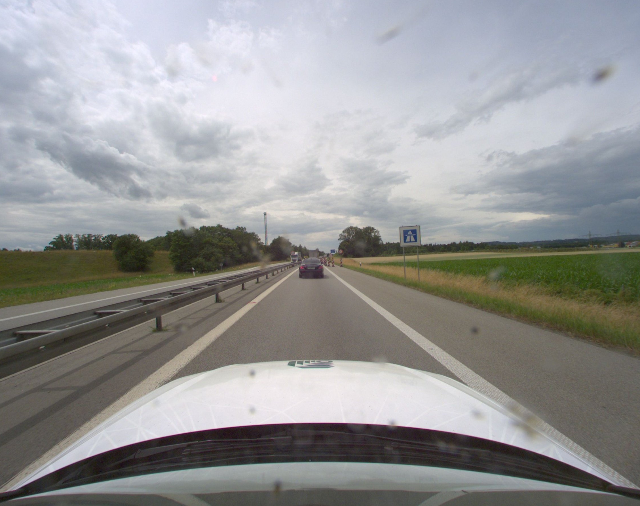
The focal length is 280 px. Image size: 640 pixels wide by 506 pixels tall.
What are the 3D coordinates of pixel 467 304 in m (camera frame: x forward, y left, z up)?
(8.60, -4.47, -1.54)

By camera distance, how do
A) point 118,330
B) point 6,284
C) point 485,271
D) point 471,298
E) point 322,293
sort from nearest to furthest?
1. point 118,330
2. point 471,298
3. point 322,293
4. point 485,271
5. point 6,284

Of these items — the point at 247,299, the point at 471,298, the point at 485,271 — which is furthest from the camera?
the point at 485,271

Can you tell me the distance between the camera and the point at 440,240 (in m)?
17.2

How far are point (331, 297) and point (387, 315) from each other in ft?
11.7

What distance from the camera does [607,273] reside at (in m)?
20.1

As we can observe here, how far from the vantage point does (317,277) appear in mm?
20530

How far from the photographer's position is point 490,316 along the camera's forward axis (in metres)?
6.76

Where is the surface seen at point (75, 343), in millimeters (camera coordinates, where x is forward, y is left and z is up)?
(3351, 3137, -1138)

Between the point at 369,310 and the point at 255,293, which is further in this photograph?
the point at 255,293

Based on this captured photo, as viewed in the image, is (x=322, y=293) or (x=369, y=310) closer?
(x=369, y=310)

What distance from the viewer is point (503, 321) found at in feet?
20.6

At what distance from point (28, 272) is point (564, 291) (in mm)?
104516

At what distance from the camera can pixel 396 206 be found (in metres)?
17.7

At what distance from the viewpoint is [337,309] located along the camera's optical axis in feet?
26.1

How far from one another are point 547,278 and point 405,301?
1766cm

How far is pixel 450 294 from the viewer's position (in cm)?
1000

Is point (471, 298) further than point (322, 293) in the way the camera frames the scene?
No

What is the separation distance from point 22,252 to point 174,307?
108176mm

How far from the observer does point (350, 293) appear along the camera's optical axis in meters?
11.1

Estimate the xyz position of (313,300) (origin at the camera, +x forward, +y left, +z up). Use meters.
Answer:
(9.61, 0.26, -1.64)

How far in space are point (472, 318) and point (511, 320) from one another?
2.48 feet

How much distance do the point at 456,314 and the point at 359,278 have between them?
11910 millimetres
